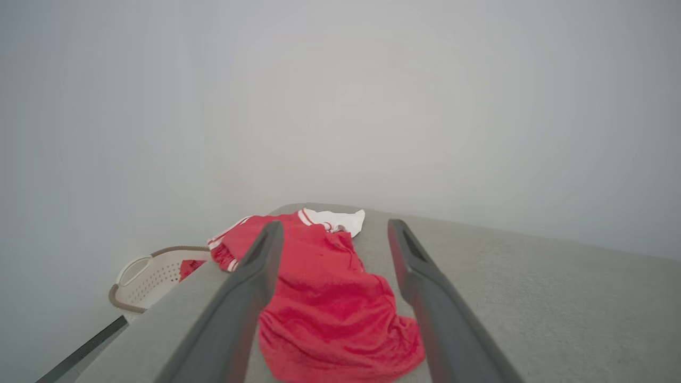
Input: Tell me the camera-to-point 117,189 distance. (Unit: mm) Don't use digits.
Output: six hundred twenty-nine millimetres
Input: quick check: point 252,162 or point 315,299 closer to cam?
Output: point 315,299
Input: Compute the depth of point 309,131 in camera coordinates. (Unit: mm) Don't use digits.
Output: seven hundred twenty-seven millimetres
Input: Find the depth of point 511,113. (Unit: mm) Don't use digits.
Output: five hundred seventy-four millimetres
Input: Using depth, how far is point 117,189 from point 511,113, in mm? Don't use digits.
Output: nine hundred fifty-one millimetres
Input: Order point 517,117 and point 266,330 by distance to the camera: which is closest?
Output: point 266,330
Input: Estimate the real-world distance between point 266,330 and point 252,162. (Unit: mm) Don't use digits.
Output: six hundred fifty-seven millimetres
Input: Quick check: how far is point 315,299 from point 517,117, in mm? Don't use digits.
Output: five hundred ninety-seven millimetres
